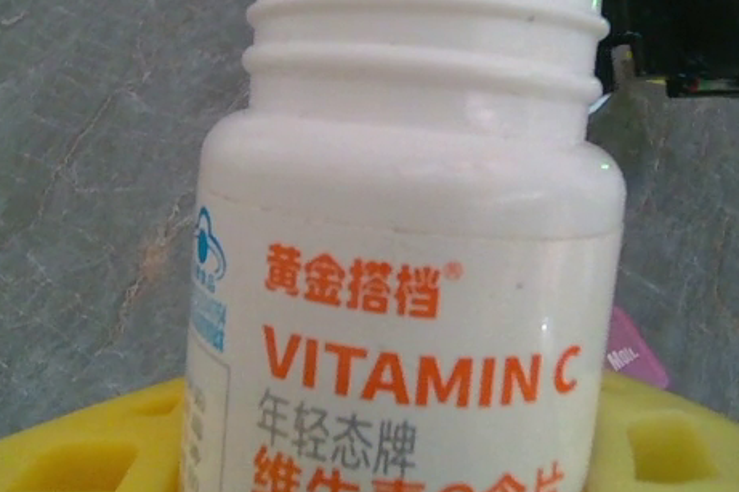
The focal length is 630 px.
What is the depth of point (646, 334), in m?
0.299
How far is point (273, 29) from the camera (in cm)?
5.8
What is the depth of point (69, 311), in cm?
23.9
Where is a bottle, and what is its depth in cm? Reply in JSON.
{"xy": [409, 257], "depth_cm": 5.0}
